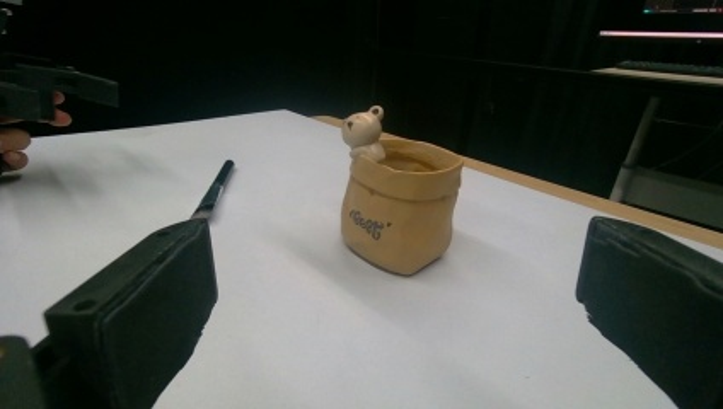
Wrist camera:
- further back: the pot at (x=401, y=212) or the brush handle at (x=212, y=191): brush handle
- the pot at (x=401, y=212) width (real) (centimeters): 7.8
